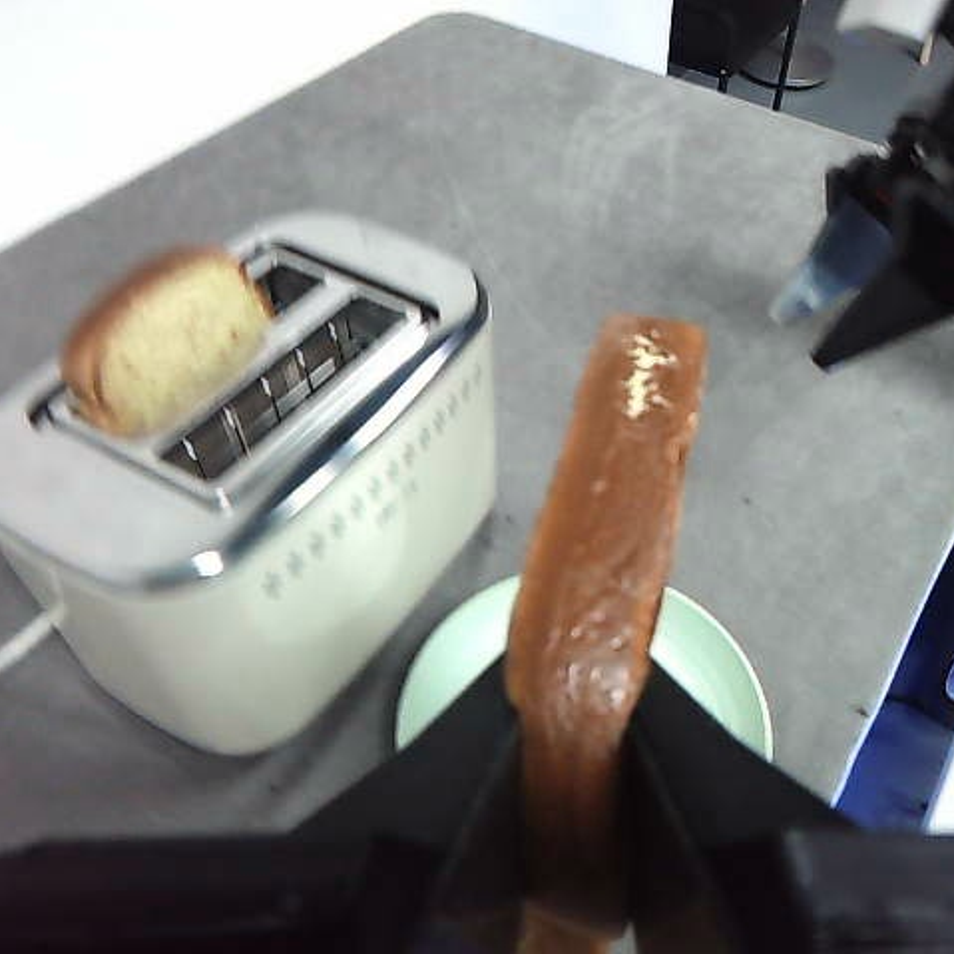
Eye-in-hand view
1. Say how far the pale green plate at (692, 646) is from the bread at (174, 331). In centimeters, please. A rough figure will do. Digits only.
32
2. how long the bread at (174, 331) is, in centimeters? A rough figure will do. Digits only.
10
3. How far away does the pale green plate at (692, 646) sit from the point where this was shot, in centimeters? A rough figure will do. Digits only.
52
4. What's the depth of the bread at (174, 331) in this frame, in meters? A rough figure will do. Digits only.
0.42
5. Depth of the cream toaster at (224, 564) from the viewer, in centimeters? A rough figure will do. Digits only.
36
